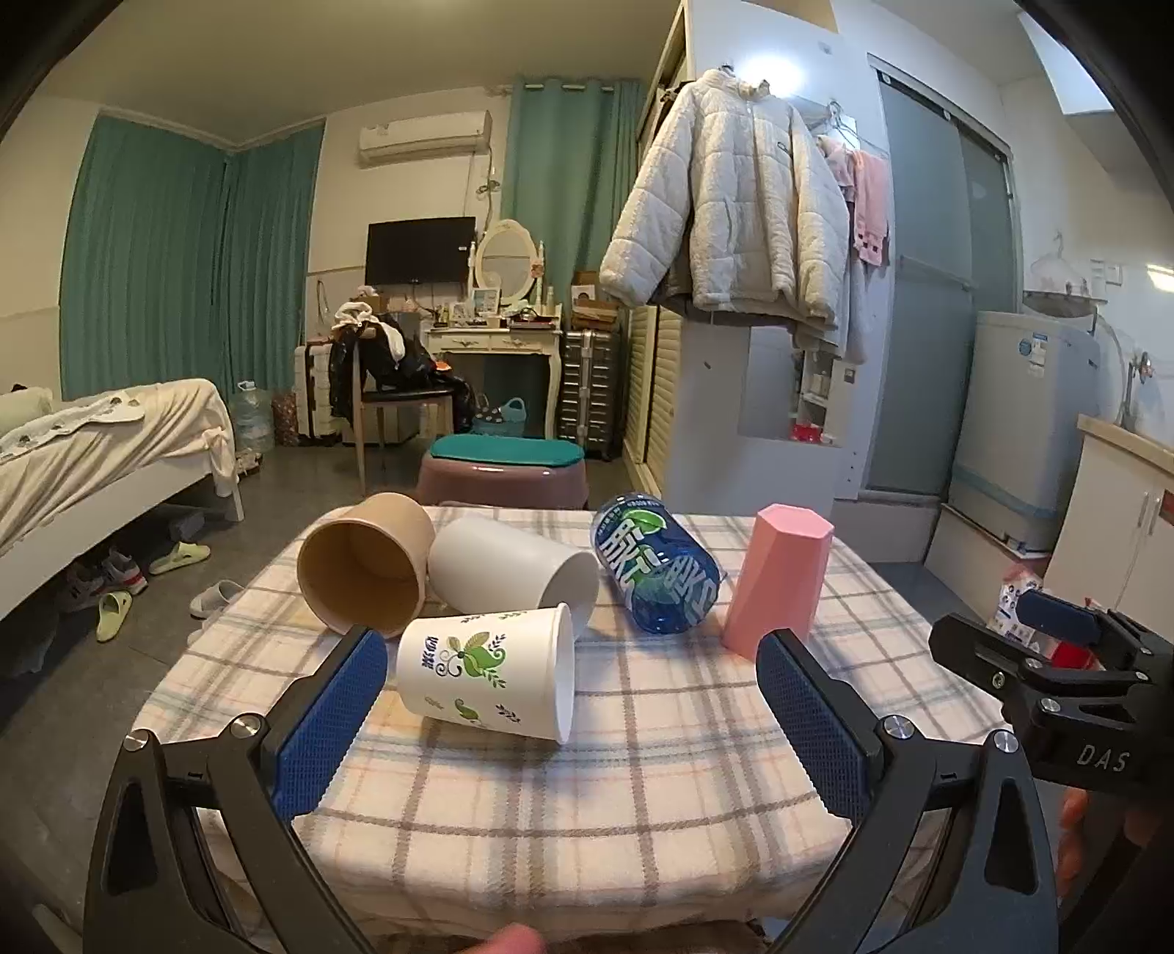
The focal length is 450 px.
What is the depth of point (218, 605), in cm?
94.1
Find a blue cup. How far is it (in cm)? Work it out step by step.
Position in the image: (654, 568)
Opposite edges: (614, 585), (695, 539)
Apparent size = √((695 - 614)² + (585 - 539)²) = 93 px
Real size ≈ 6.3 cm
Distance = focal length · real size / apparent size = 450 · 6.3 / 93 = 30.5 cm
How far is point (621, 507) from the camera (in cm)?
34.9
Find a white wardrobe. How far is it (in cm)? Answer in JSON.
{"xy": [764, 412], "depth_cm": 142.7}
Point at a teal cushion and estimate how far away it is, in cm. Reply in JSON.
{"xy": [506, 451], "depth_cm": 87.9}
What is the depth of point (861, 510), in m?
1.396
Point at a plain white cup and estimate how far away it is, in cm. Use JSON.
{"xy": [509, 572], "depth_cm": 26.1}
